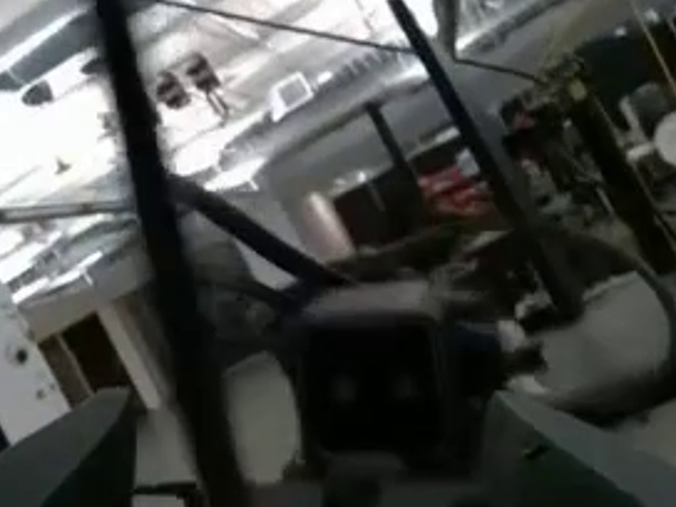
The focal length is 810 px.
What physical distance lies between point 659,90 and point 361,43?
1896mm

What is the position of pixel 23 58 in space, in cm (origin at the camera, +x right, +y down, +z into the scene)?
(-147.3, -91.5, 364.4)

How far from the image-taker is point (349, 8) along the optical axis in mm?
4861

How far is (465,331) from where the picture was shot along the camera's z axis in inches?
9.45

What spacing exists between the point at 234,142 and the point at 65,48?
142.1cm

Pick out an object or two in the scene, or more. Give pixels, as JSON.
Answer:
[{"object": "brush", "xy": [162, 306]}]

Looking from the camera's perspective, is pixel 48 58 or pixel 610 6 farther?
pixel 610 6

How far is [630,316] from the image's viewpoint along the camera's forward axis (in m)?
1.315

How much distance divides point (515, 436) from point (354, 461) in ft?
0.474

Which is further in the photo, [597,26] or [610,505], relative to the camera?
[597,26]

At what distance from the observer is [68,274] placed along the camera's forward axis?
188.31 inches

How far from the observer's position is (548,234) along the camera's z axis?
0.962m

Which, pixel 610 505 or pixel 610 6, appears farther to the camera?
pixel 610 6

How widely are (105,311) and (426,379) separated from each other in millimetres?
4798

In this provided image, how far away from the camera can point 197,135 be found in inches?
192.18

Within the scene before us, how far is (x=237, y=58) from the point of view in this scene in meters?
4.949

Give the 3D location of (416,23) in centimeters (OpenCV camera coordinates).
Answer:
(8.5, -26.0, 94.1)

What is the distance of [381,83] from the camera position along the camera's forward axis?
5.099 metres
